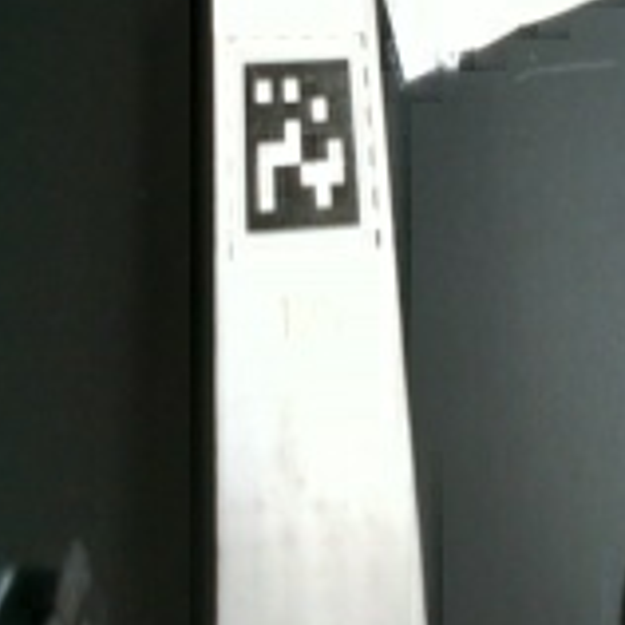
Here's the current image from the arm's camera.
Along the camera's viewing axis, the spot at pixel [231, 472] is 93 millimeters out.
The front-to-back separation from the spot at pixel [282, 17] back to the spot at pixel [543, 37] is 42 millimeters.
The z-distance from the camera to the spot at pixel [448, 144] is 145 millimeters.
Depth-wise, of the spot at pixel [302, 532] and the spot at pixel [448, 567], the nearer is the spot at pixel [302, 532].
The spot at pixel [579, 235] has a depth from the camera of 141 millimeters.
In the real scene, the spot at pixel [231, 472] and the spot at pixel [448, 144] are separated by 77 millimeters, point to point.
